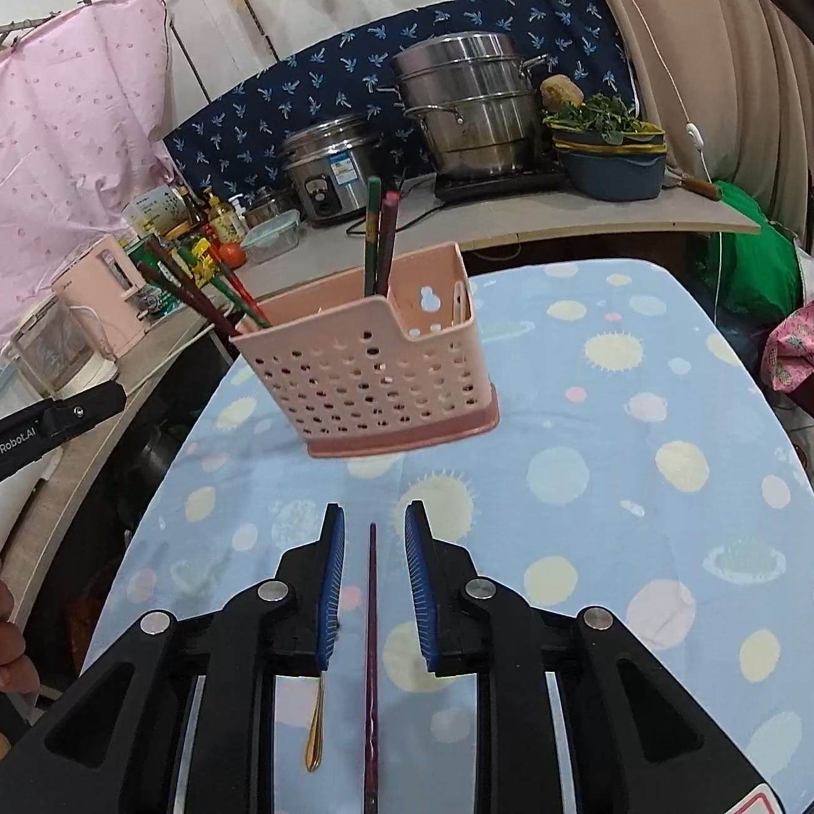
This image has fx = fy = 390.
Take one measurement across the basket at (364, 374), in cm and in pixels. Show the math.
Real span ≈ 16.0 cm
Edge pixels: (340, 273), (387, 452)
Apparent span = √((387 − 340)² + (452 − 273)²) = 185 px
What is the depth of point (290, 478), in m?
0.369
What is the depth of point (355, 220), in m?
0.838
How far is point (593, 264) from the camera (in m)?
0.446
